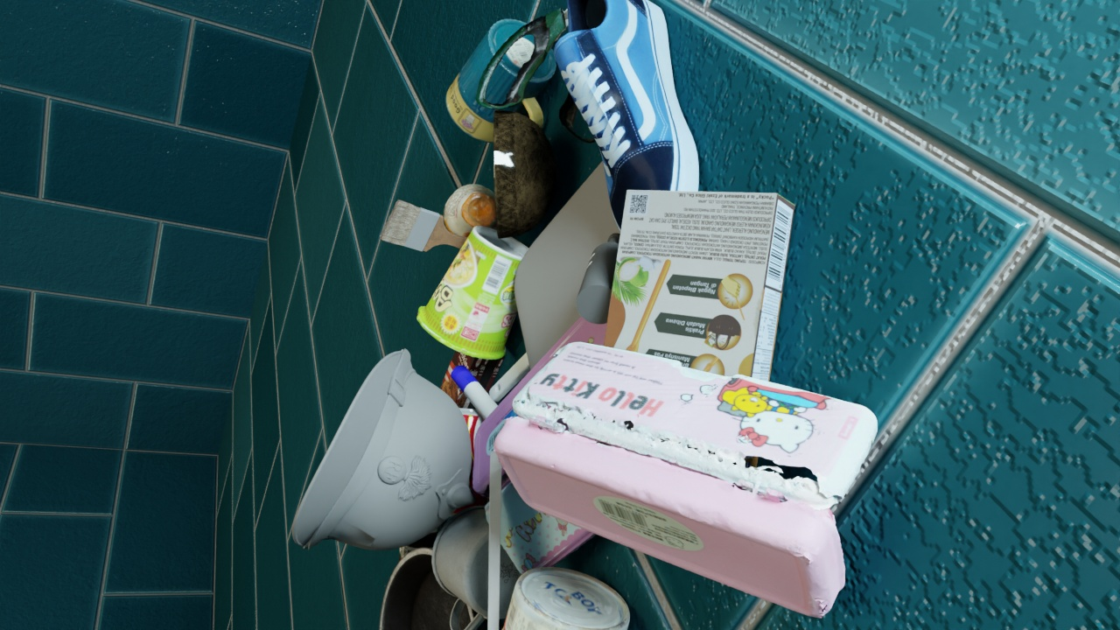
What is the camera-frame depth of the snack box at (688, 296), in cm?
50.1
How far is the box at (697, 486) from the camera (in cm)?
45.5
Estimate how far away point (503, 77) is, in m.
0.804
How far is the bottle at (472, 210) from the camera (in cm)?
86.1
